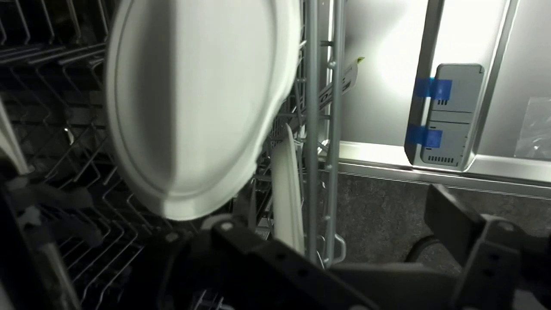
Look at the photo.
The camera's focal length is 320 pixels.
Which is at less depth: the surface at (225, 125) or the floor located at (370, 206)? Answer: I'd say the surface at (225, 125).
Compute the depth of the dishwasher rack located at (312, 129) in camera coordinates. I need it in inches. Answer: 5.7 inches from the camera.
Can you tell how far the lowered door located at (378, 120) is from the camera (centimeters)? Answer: The lowered door located at (378, 120) sits about 68.0 centimeters away.
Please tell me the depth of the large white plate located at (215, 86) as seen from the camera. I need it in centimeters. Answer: Roughly 18.4 centimeters from the viewpoint.
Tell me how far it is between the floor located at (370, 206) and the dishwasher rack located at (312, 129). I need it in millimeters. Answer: I'd say 885 millimeters.
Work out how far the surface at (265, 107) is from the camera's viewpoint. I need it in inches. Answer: Close to 6.0 inches.
